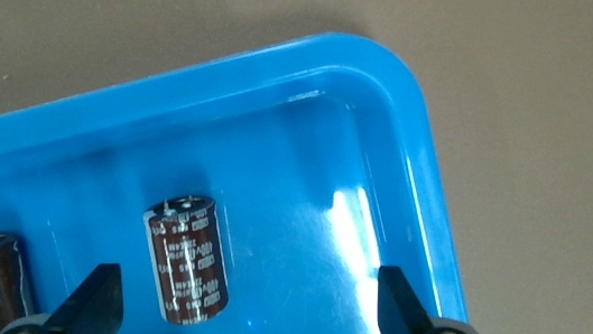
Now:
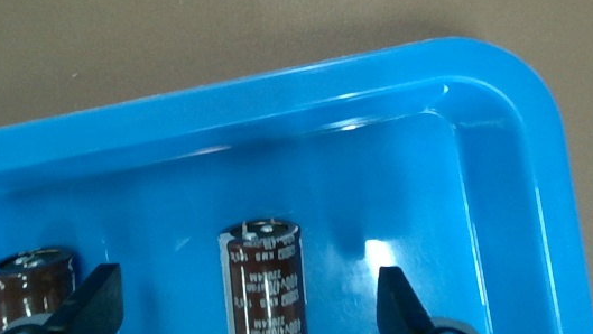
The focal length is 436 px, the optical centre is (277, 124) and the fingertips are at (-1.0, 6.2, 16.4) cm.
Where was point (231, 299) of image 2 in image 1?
[156, 266]
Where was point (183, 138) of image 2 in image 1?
[111, 129]
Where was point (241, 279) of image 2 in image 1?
[164, 249]
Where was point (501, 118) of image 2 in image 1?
[381, 102]
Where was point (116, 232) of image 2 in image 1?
[56, 215]
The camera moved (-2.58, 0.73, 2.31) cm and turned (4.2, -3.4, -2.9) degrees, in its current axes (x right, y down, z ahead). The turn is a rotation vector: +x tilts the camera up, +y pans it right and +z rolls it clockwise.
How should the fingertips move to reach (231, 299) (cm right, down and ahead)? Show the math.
In image 1: (156, 266)
Lens distortion: small
Without the rotation = (156, 266) rotated by (-4.2, 3.4, 2.9) degrees = (173, 294)
Shift in x = 173 - 231 = -58 px
Pixels from centre = 173 - 277 = -104 px
Depth = (focal length × move right - pixels from centre × move ahead) / shift = (436 × (-2.58) - (-104) × 2.31) / (-58) = (-1124.88 - (-240.24)) / (-58) = -884.64 / (-58) = 15.3 cm
Right of the camera = (x - centre x) × depth / focal length = (231 - 277) × 15.3 / 436 = -1.6 cm
Down from the camera = (y - centre y) × depth / focal length = (299 - 124) × 15.3 / 436 = 6.1 cm
From the fingertips = (right, down, depth) - fingertips = (-1.6, 6.1, 15.3) - (-1.0, 6.2, 16.4) = (-0.6, -0.1, -1.1) cm
Would the fingertips close on that exact spot? yes
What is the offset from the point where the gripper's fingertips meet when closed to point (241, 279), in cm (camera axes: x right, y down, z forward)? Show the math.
In image 1: (164, 249)
Lens distortion: small
Without the rotation = (164, 249) rotated by (-4.2, 3.4, 2.9) degrees = (182, 277)
Shift in x = 182 - 241 = -59 px
Pixels from centre = 182 - 277 = -95 px
Depth = (focal length × move right - pixels from centre × move ahead) / shift = (436 × (-2.58) - (-95) × 2.31) / (-59) = (-1124.88 - (-219.45)) / (-59) = -905.43 / (-59) = 15.3 cm
Right of the camera = (x - centre x) × depth / focal length = (241 - 277) × 15.3 / 436 = -1.3 cm
Down from the camera = (y - centre y) × depth / focal length = (279 - 124) × 15.3 / 436 = 5.4 cm
From the fingertips = (right, down, depth) - fingertips = (-1.3, 5.4, 15.3) - (-1.0, 6.2, 16.4) = (-0.3, -0.8, -1.1) cm
Would the fingertips close on that exact spot? yes
